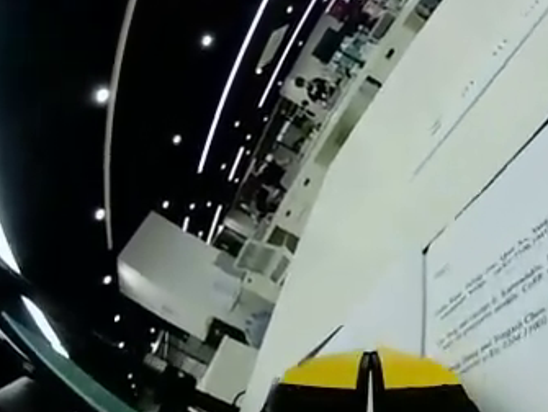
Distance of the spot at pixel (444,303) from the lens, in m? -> It's 0.143 m away.
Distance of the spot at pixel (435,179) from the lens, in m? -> It's 0.243 m away.
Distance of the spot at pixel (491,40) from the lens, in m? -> It's 0.256 m away.
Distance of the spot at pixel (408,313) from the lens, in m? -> It's 0.175 m away.
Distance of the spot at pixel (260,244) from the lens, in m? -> It's 3.229 m away.
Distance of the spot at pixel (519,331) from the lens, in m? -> It's 0.087 m away.
